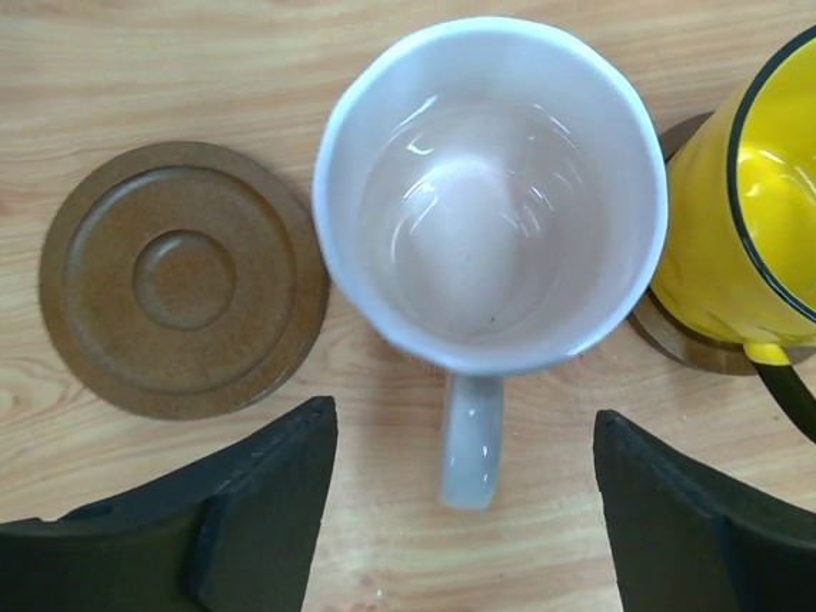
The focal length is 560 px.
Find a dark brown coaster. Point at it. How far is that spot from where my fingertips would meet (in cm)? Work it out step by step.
Where the fingertips would meet: at (463, 418), depth ≈ 14.9 cm
Dark brown coaster: at (186, 285), depth ≈ 22.1 cm
Forward = object depth - fingertip depth = 22.1 - 14.9 = 7.2 cm
Right of the fingertips ≈ -11.1 cm
Down from the fingertips ≈ -4.4 cm
Distance = sqrt(forward^2 + right^2 + down^2) = sqrt(7.2^2 + (-11.1)^2 + (-4.4)^2) = 13.9 cm
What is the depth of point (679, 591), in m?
0.090
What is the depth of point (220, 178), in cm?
21.9
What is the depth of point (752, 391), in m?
0.235
